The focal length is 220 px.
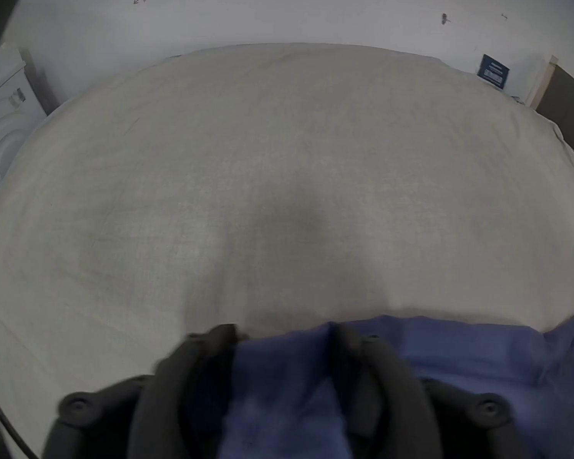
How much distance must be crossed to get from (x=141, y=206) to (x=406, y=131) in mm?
264

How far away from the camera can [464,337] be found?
93mm

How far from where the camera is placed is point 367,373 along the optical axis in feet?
0.222

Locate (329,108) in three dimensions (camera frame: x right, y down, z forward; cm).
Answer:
(4.7, -13.3, 21.3)

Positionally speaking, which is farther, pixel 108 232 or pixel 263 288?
pixel 108 232

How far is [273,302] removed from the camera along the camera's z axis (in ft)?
0.377

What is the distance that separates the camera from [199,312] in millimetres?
112

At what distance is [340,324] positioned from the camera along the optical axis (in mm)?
108

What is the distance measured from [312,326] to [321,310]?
10mm

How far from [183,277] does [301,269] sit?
73mm

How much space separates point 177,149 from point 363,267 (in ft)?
0.627

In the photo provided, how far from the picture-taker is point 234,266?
0.411 feet

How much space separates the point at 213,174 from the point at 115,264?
104 millimetres

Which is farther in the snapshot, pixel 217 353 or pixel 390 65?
pixel 390 65

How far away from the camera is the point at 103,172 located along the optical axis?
17.9 centimetres

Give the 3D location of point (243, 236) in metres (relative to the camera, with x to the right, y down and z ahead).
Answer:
(-0.028, 0.005, 0.135)

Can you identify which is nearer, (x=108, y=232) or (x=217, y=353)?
(x=217, y=353)

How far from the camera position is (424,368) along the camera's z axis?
0.306ft

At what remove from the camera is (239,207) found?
14.7 centimetres

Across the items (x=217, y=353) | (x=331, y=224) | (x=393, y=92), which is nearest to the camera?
(x=217, y=353)

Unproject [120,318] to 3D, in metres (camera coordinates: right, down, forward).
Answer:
(-0.110, 0.058, 0.107)

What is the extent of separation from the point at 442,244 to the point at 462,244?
2.2 centimetres

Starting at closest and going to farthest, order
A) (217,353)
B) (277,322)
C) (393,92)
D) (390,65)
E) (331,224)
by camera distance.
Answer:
(217,353) → (277,322) → (331,224) → (393,92) → (390,65)
